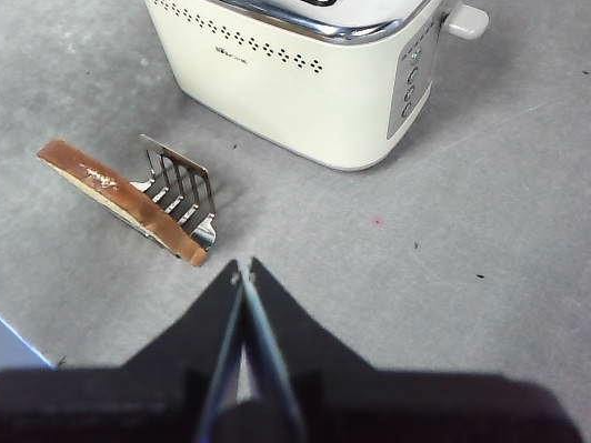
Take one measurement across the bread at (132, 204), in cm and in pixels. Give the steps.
True size ≈ 16.0 cm
Endpoints: (47, 145), (206, 255)
Size in pixels = √((206 - 47)² + (255 - 145)²) = 193 px
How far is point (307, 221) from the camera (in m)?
0.452
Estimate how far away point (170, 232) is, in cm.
37.2
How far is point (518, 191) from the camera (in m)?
0.436
